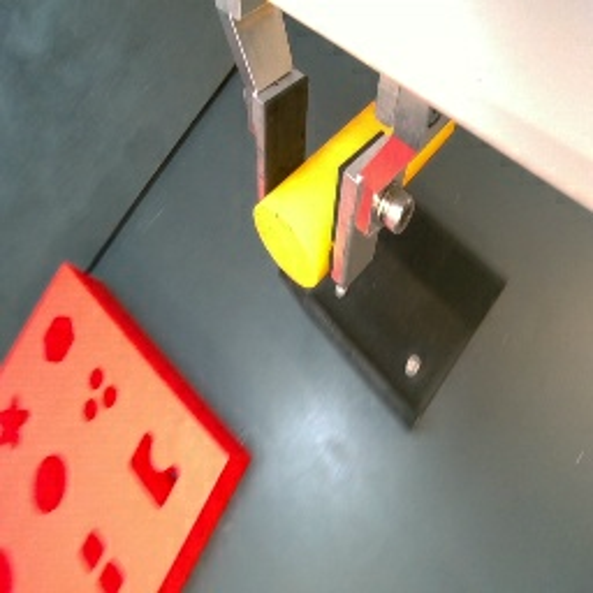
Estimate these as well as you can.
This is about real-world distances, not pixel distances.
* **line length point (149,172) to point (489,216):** 34.2 centimeters
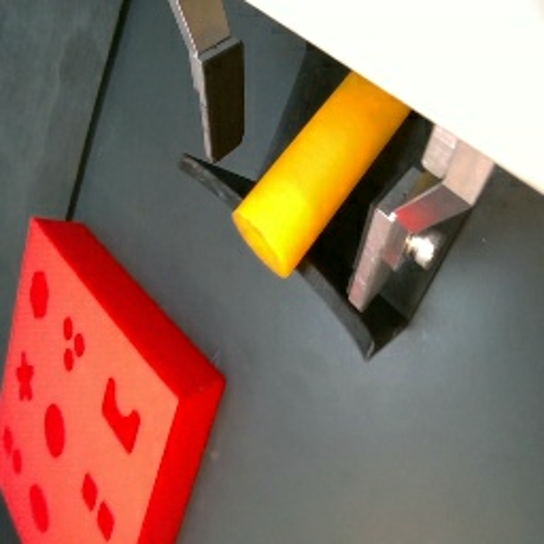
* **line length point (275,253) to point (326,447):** 12.0 centimeters
